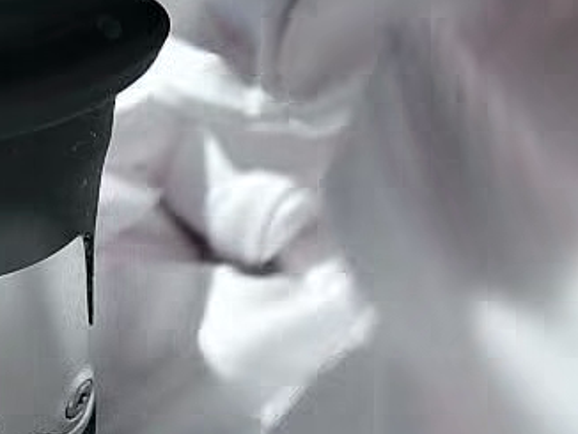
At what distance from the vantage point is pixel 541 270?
10.4 centimetres

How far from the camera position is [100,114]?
2.60 inches

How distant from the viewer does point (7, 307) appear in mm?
73

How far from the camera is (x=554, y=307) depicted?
103mm

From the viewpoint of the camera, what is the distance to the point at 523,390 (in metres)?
0.101
